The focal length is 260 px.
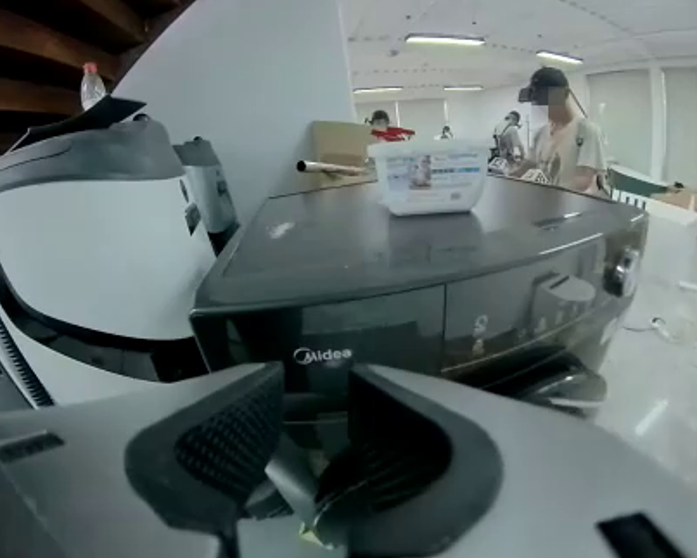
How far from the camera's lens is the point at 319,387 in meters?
0.228

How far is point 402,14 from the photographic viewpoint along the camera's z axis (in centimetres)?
217.3

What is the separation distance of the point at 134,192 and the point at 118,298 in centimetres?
16.3

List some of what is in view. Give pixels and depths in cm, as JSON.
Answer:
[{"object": "detergent drawer", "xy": [329, 323], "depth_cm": 20.0}]

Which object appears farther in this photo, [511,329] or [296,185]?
[296,185]

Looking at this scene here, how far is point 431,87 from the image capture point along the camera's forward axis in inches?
170.32

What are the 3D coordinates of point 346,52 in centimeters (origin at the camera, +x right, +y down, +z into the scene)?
(1.8, -133.1, 119.7)

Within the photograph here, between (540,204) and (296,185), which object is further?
(296,185)

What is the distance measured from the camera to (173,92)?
1.015 m

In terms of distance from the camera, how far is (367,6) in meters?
1.938

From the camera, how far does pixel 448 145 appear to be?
0.948ft

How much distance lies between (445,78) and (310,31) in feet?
14.302

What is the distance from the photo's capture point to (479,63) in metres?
3.631

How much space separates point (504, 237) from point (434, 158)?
0.432 feet

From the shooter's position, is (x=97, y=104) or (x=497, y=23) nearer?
(x=97, y=104)

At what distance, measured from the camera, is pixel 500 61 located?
343.7 centimetres

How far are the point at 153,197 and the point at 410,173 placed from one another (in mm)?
404

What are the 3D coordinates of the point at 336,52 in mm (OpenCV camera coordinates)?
(-44, -1309, 1174)
